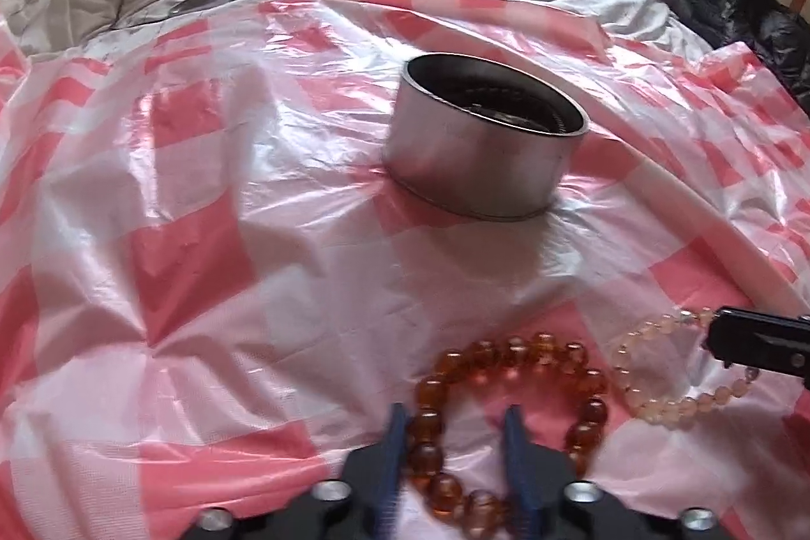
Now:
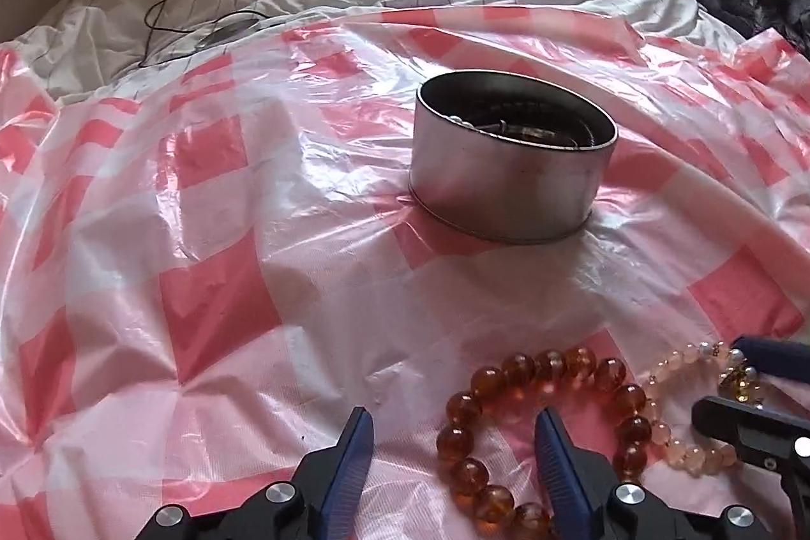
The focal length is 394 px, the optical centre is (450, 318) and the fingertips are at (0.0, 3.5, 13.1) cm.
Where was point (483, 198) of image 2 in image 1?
[457, 174]
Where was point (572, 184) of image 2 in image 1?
[542, 167]
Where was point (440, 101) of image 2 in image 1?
[422, 79]
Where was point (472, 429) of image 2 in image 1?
[443, 409]
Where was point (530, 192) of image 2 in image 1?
[504, 172]
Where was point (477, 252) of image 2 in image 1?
[448, 225]
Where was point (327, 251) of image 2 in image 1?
[303, 214]
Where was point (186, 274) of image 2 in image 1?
[158, 233]
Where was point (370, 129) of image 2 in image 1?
[345, 102]
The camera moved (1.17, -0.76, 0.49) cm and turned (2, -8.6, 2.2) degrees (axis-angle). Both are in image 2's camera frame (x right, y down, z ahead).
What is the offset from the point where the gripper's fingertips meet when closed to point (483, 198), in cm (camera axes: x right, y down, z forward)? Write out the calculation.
Match in image 1: (457, 174)
Lens distortion: small
With the camera's turn undone = (457, 174) rotated by (-2, 8.6, -2.2) degrees = (511, 186)
Parallax in x = 511 - 483 = 28 px
Pixels from centre = 511 - 450 = 61 px
Depth = (focal length × move right - pixels from centre × move ahead) / parallax = (394 × 1.17 - 61 × 0.49) / 28 = (460.98 - 29.89) / 28 = 431.09 / 28 = 15.4 cm
Right of the camera ≈ 1.3 cm
Down from the camera ≈ -4.9 cm
Offset = (right, down, depth) - fingertips = (1.3, -4.9, 15.4) - (0.0, 3.5, 13.1) = (1.3, -8.4, 2.3) cm
If I closed now, would that point be between the fingertips? no
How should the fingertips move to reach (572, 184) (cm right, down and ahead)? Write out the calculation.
Match in image 1: (542, 167)
Lens distortion: too large to triangulate
Estimated depth ≈ 15.1 cm
Right of the camera ≈ 5.0 cm
Down from the camera ≈ -5.6 cm
Offset = (right, down, depth) - fingertips = (5.0, -5.6, 15.1) - (0.0, 3.5, 13.1) = (5.0, -9.1, 2.0) cm
If I closed now, would that point be between the fingertips? no
